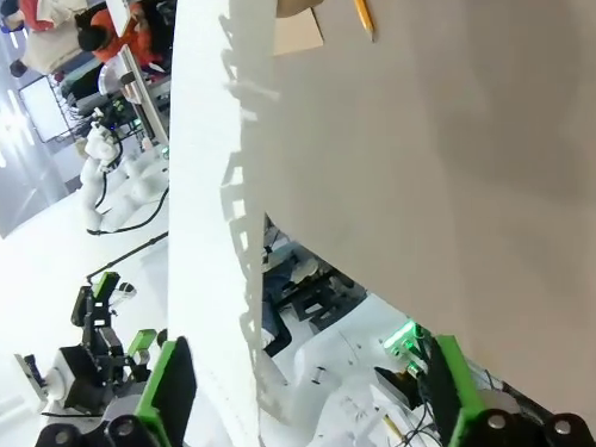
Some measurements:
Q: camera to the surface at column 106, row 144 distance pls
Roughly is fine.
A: 213 cm
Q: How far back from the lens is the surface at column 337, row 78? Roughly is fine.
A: 40 cm
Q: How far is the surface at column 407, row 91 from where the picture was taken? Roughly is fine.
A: 32 cm
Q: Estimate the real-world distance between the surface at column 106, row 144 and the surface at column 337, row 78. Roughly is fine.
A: 205 cm
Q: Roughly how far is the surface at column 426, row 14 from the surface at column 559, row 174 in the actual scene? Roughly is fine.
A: 14 cm
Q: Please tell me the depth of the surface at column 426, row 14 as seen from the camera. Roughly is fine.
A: 26 cm
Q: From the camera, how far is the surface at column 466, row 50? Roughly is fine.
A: 25 cm
